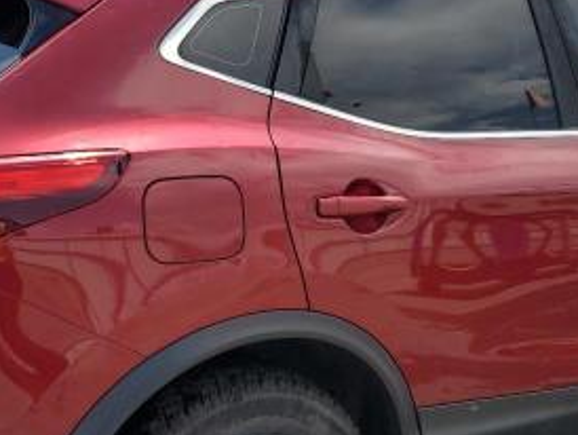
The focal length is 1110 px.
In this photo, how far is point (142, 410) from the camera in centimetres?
246

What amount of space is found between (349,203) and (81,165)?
64 centimetres

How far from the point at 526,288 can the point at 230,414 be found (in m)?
0.88

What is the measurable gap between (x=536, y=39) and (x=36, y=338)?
164 cm

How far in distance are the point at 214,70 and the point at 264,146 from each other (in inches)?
8.4

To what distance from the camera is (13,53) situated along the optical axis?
247 centimetres

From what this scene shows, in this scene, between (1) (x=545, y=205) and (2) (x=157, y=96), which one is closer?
(2) (x=157, y=96)

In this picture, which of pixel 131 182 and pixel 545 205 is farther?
pixel 545 205

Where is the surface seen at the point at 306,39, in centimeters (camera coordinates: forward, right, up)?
(270, 4, 43)

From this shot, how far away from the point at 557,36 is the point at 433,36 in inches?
17.1

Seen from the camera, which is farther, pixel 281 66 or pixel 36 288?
pixel 281 66

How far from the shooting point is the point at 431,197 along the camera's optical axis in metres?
2.70

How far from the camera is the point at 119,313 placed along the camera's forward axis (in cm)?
232

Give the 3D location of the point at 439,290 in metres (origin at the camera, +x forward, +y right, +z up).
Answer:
(2.74, 0.37, -0.18)

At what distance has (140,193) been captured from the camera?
7.64ft

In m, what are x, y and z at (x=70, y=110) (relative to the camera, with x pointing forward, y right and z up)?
(2.36, -0.46, 0.22)

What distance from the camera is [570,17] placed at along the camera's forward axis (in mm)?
3170

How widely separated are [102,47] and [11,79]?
205mm

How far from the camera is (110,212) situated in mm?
2296

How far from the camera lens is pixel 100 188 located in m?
2.30

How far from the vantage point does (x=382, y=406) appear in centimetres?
277
